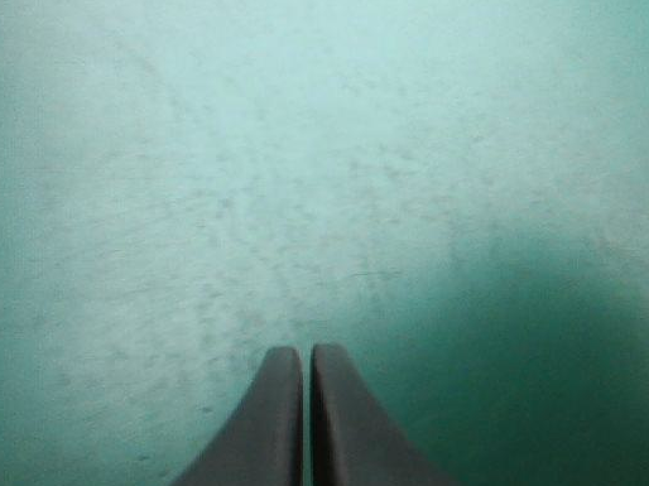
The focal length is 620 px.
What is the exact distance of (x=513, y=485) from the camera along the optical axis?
29.0 cm

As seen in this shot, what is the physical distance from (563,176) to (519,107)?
46mm

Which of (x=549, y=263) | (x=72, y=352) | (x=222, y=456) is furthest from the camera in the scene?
(x=549, y=263)

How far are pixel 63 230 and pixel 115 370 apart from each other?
63mm

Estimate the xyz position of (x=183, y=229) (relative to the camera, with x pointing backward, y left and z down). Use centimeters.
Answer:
(-27.8, 6.3, -0.6)

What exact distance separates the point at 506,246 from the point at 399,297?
7.1 cm

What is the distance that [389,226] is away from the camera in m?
0.312

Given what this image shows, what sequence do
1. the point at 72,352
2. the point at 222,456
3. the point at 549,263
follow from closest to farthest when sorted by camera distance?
the point at 222,456, the point at 72,352, the point at 549,263

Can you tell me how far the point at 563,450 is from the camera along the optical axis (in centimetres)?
30.4

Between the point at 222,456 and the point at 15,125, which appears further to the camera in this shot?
the point at 15,125

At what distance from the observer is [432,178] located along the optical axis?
1.083 ft

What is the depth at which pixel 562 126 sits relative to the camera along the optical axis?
370 mm

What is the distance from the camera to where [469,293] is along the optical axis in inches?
12.41

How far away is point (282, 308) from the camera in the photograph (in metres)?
0.281

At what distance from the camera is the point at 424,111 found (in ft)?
1.122

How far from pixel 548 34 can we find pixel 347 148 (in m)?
0.165

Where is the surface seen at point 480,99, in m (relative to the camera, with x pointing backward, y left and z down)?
(-0.357, -0.088, -0.082)

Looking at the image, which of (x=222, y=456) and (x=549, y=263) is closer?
(x=222, y=456)

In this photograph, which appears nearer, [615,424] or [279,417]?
[279,417]

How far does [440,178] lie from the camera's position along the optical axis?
1.088 feet

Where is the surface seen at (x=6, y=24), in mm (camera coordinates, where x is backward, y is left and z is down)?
(-282, 146, -100)

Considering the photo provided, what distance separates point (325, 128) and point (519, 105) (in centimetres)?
12.3

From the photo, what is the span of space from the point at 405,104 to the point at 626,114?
14.8 centimetres
